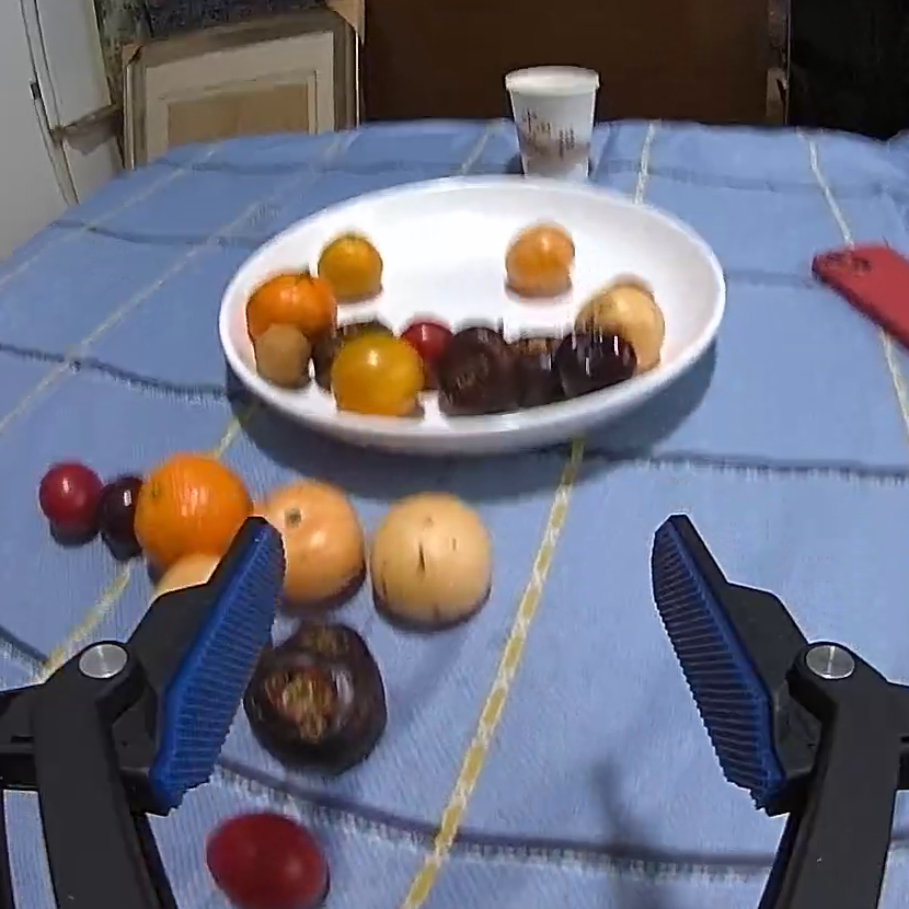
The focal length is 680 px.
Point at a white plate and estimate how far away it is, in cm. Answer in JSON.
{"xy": [439, 238], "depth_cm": 42.8}
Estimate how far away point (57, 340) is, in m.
0.393
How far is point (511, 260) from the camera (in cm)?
37.0
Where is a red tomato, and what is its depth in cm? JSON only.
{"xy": [268, 865], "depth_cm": 12.7}
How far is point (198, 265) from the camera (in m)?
0.463
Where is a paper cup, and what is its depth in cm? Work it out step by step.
Location: (549, 100)
Endpoints: (515, 123), (593, 123)
Size in the image = 593 - 515 = 78 px
Actual size ≈ 6.0 cm
Depth = focal length * actual size / size in the image = 680 * 6.0 / 78 = 52.3 cm
